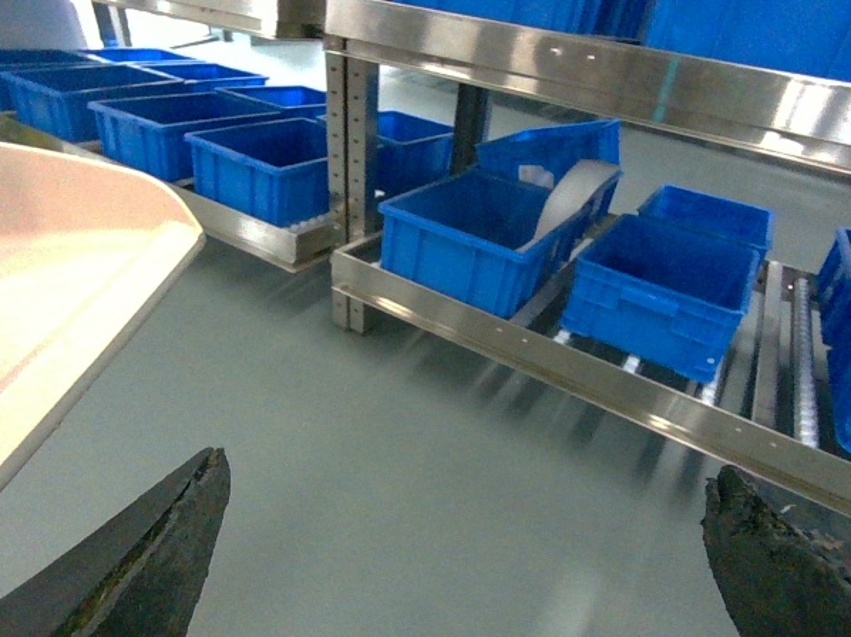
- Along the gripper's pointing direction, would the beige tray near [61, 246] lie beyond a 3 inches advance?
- yes
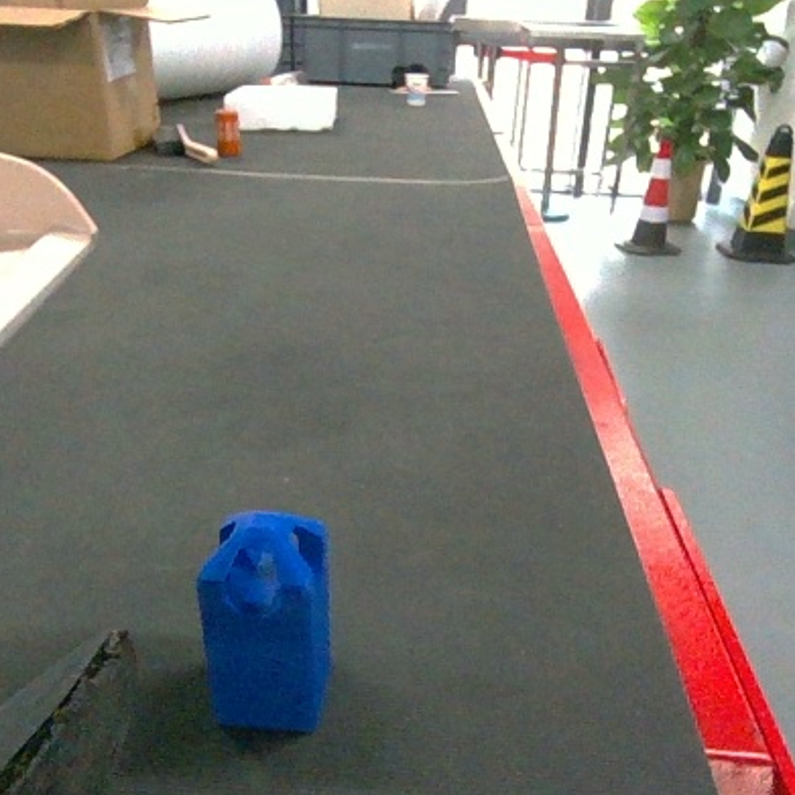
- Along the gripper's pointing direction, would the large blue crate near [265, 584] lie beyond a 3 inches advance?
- yes
